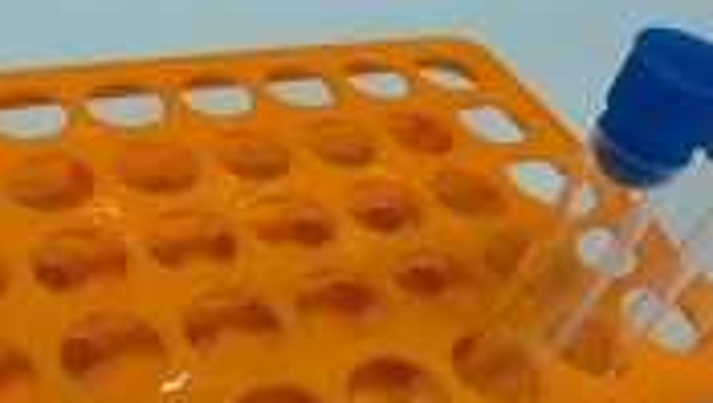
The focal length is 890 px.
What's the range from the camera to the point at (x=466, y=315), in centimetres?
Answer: 17.9 centimetres or so.
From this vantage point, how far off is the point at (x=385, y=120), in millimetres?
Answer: 220 millimetres.
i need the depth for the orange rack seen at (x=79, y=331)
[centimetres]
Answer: Roughly 15.4 centimetres from the viewpoint.
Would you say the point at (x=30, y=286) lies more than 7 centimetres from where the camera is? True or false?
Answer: True.
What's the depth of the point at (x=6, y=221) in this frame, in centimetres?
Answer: Its depth is about 16.5 centimetres.
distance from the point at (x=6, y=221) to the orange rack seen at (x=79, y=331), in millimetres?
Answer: Approximately 29 millimetres.
